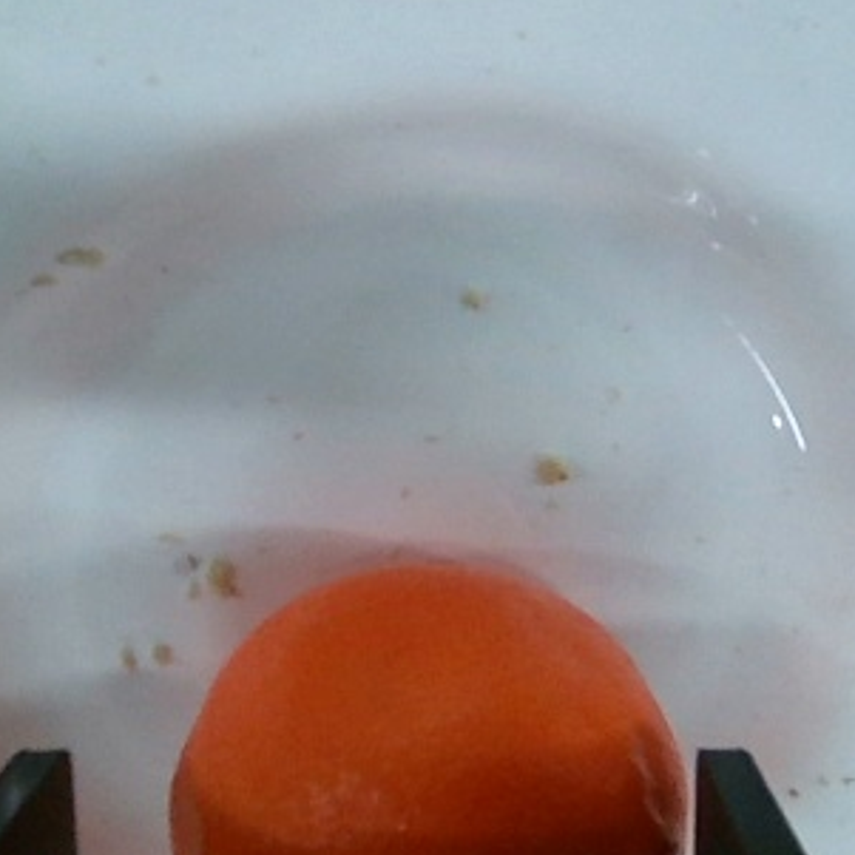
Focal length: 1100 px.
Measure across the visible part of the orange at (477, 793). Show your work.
Real size ≈ 6.8 cm
Opposite edges: (171, 793), (683, 793)
Apparent size = 683 − 171 = 512 px
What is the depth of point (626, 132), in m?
0.16
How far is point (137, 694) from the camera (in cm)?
17.9
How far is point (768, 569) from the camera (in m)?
0.20
